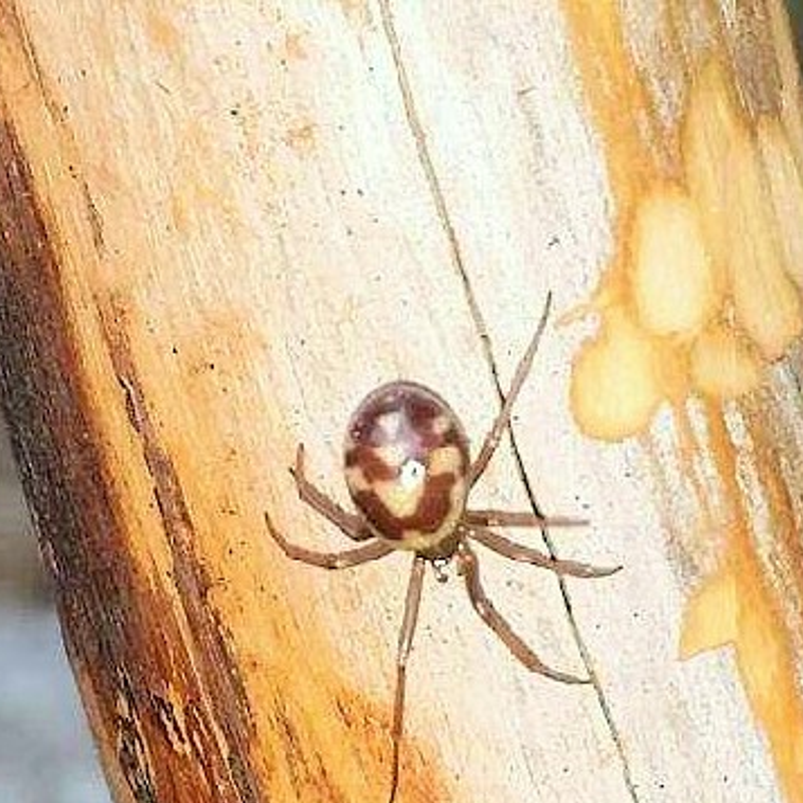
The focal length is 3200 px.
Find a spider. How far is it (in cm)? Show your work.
Location: (428, 509)
Opposite edges: (392, 801), (397, 383)
Apparent size = √((397 − 392)² + (801 − 383)²) = 418 px
Actual size ≈ 2.1 cm
Distance = focal length × actual size / apparent size = 3200 × 2.1 / 418 = 16.1 cm
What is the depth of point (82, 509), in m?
0.167
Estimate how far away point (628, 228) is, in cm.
15.8
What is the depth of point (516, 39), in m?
0.155
